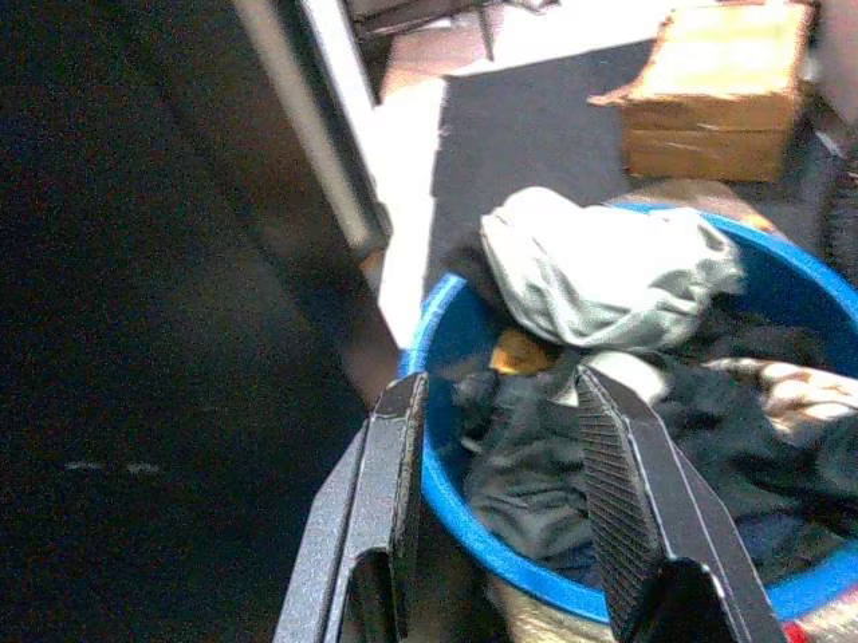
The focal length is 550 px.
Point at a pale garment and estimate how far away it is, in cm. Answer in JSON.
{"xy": [597, 268], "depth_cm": 37.9}
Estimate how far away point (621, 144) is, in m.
1.223
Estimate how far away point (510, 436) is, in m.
0.383
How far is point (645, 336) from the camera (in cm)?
38.7
